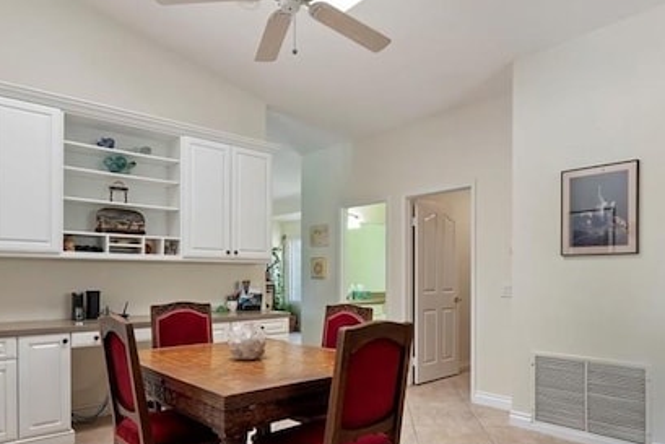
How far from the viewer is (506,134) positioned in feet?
14.3

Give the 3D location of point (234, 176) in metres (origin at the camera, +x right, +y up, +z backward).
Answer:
(-0.91, 0.41, -4.63)

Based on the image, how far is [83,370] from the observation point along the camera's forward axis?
3.93 metres

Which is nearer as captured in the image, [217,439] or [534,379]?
[217,439]

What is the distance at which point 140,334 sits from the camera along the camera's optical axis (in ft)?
12.4

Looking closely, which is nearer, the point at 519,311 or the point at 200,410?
the point at 200,410

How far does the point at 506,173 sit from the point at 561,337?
1597 mm

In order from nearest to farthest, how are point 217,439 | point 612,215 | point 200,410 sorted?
point 200,410 < point 217,439 < point 612,215

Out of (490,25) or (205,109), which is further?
(205,109)

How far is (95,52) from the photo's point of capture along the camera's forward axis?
4146mm

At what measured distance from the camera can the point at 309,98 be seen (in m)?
4.93

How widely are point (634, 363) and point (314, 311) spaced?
4.04m

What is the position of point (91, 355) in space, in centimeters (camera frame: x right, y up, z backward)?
(-200, -113, -398)

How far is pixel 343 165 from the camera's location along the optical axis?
616cm

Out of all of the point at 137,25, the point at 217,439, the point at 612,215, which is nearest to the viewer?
the point at 217,439

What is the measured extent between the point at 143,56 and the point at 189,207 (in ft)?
4.46

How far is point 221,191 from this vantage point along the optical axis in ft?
14.9

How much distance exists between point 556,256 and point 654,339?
2.82 ft

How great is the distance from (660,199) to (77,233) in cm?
416

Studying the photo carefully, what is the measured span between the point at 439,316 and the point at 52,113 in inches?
163

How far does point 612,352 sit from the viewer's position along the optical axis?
3120 mm

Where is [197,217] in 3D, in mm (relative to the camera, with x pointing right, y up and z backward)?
(-1204, 25, -4368)

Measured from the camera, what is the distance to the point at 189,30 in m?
4.15
